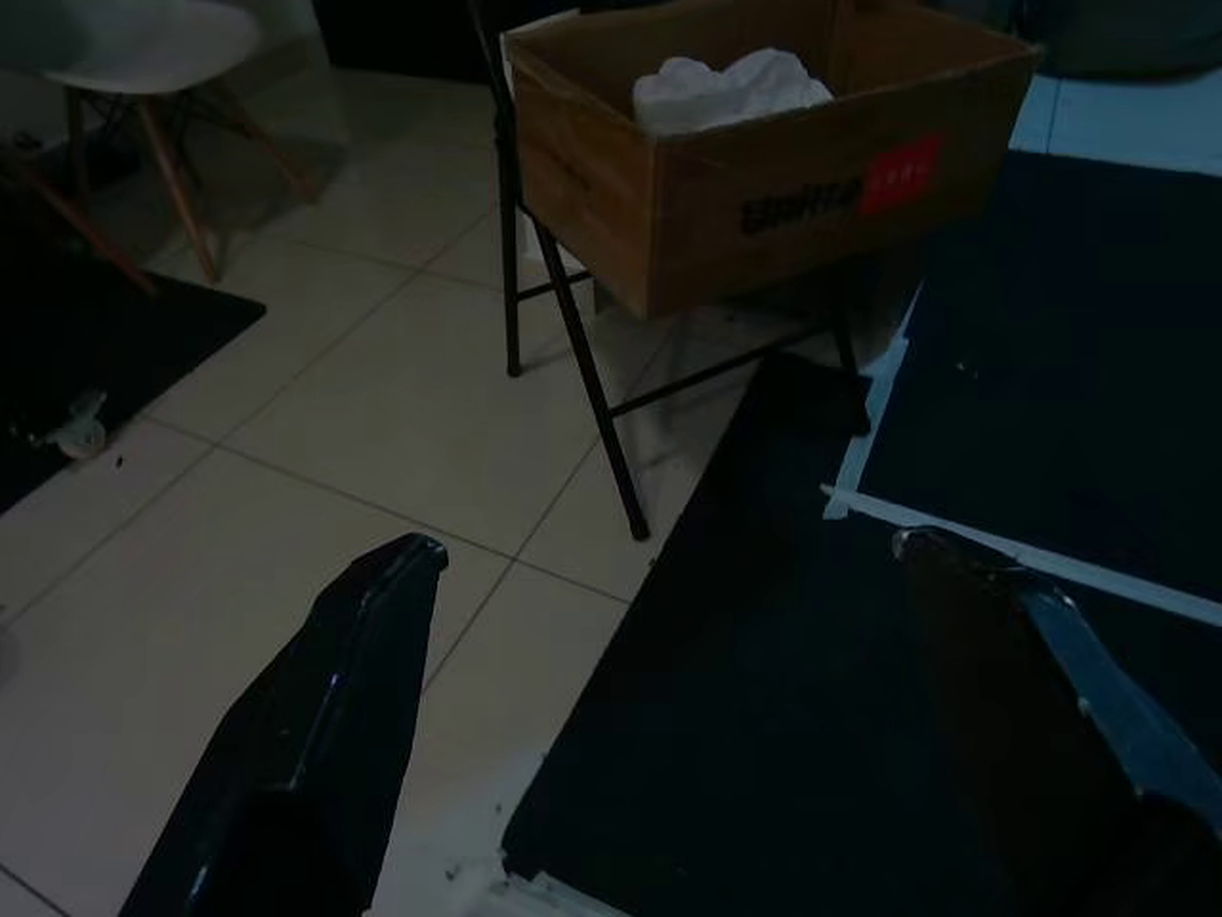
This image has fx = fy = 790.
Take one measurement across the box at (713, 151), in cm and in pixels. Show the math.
Physical size ≈ 52.3 cm
Edges: (522, 179), (1017, 109)
Apparent size = √((1017 - 522)² + (179 - 109)²) = 500 px
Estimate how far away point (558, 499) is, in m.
1.12
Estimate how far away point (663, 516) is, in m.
1.09
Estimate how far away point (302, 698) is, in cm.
7.2
